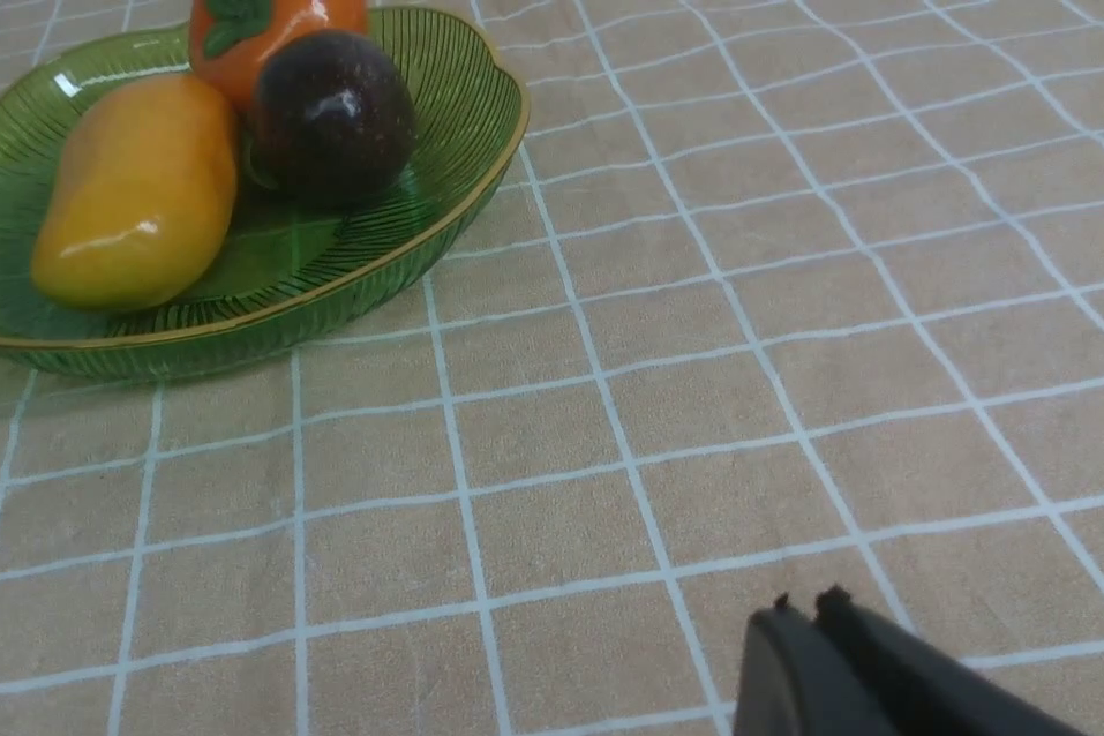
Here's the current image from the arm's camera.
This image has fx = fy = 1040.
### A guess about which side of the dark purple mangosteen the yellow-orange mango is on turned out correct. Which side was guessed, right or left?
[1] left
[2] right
1

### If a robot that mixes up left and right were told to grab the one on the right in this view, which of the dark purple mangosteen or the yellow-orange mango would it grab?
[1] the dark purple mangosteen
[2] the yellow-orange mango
2

